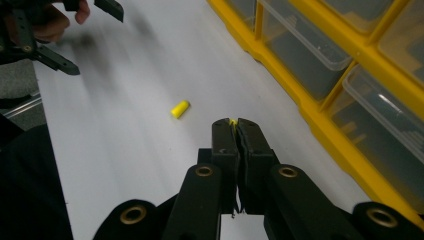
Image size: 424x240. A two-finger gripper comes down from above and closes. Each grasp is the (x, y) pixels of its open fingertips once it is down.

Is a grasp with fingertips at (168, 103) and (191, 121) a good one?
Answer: Yes

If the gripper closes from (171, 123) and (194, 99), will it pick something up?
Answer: Yes

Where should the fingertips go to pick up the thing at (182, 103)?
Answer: [[173, 103], [191, 116]]

